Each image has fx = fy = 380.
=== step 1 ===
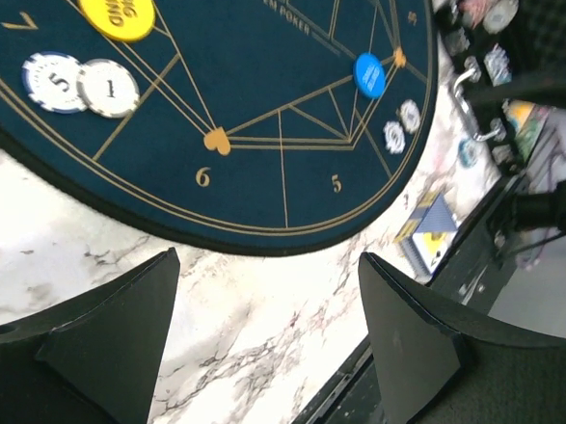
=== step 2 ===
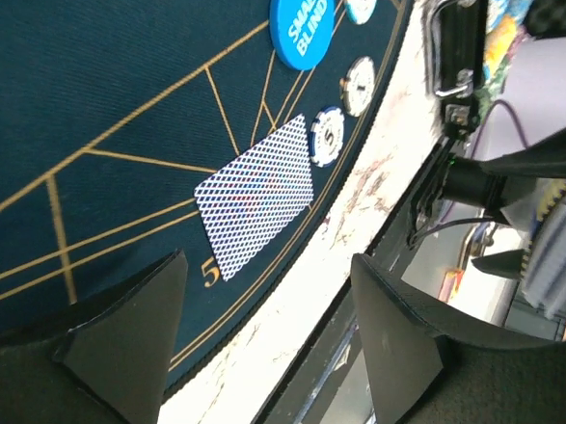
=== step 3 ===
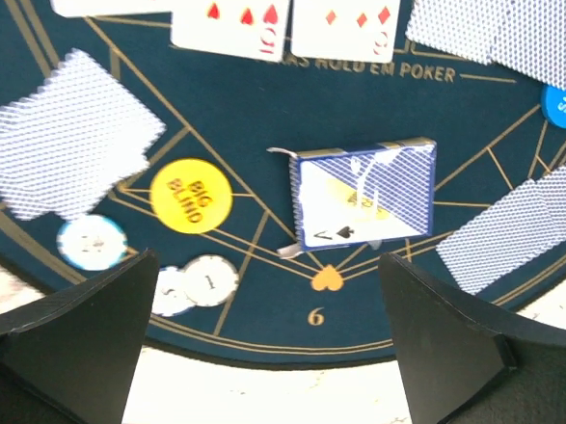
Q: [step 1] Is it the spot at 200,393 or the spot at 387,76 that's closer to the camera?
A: Going with the spot at 200,393.
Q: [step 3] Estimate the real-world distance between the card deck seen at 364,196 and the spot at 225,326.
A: About 145 mm.
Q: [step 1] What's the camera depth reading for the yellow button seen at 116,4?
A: Roughly 265 mm.
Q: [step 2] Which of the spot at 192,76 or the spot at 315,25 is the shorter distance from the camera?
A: Should be the spot at 192,76.
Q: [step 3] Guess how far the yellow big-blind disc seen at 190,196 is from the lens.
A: The yellow big-blind disc seen at 190,196 sits about 245 mm away.
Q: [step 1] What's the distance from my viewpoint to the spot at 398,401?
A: I'd say 99 mm.
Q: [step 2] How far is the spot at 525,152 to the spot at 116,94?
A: About 224 mm, straight-line.
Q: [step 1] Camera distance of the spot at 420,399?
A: Depth: 84 mm.
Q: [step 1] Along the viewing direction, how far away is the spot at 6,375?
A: I'd estimate 57 mm.
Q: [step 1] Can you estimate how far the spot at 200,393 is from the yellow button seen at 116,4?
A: approx 293 mm
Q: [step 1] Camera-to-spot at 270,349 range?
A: Roughly 332 mm.
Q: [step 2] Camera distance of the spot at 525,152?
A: Around 223 mm.
